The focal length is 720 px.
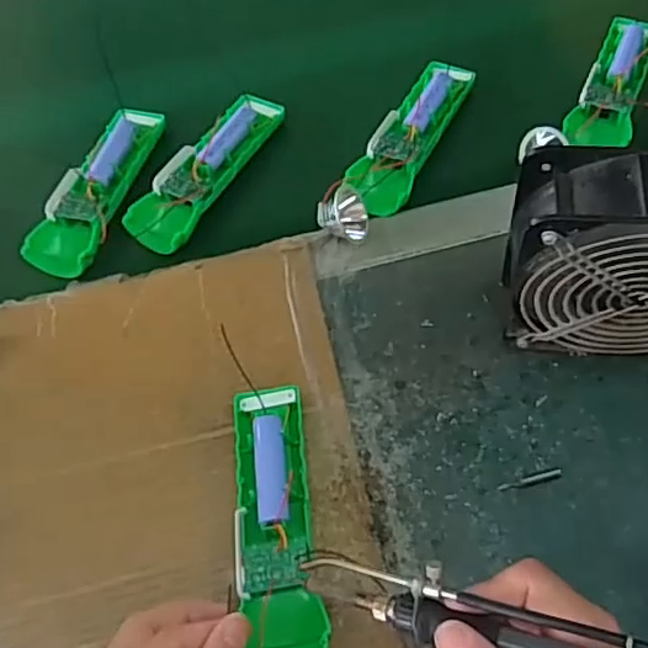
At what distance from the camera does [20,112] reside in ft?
2.679

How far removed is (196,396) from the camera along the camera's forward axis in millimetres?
482

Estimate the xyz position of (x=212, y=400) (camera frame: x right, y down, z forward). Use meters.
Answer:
(-0.070, 0.051, 0.478)

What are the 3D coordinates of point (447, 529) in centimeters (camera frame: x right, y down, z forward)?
(7.6, 12.4, 42.8)

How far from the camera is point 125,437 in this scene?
47.8 cm

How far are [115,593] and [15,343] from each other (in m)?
0.187

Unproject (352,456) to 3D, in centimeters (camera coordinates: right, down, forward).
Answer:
(2.0, 8.3, 45.2)

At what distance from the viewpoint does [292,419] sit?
0.450 m

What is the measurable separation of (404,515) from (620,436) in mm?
143

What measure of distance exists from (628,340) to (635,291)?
0.182 feet

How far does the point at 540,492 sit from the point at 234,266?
26.1 centimetres

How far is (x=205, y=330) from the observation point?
50.4cm

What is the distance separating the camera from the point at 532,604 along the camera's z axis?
0.312 metres

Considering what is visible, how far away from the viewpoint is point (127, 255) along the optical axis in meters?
0.548

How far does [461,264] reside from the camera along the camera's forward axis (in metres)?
0.514

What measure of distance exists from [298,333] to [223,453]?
0.310 feet

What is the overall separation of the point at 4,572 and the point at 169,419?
0.126m

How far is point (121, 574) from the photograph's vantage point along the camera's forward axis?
1.431 ft
